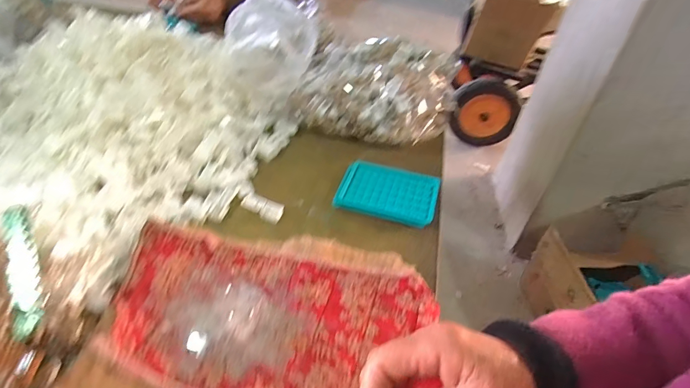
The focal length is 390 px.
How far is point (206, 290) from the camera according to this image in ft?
1.399

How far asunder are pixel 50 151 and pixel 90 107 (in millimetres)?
83

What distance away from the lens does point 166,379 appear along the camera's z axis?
0.352m

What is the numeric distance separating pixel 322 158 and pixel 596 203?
1024mm

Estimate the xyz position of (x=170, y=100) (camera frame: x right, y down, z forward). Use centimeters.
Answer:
(-26.0, -14.0, 58.4)

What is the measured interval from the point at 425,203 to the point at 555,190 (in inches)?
36.19

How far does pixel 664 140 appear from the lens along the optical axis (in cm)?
109.8

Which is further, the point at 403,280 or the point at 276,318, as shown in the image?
the point at 403,280

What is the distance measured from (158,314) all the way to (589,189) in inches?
50.31

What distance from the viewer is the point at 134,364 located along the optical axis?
35.5cm

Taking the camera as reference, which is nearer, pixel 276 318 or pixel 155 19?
pixel 276 318

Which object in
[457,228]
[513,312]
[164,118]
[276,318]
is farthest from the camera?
[457,228]

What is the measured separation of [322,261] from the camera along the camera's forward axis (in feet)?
1.487

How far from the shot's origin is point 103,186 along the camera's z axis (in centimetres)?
49.4

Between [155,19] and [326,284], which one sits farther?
[155,19]

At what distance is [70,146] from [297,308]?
0.392m

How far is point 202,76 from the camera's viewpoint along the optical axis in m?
0.626

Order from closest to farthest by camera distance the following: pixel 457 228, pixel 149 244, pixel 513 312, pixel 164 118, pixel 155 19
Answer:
pixel 149 244 < pixel 164 118 < pixel 155 19 < pixel 513 312 < pixel 457 228

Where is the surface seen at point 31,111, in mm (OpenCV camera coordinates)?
(-464, -122, 577)

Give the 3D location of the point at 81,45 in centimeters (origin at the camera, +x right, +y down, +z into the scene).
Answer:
(-39.6, -22.3, 58.7)

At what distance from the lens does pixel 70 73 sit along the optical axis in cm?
58.7

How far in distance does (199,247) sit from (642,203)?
1226mm

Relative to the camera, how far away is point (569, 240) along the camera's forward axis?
1.289m
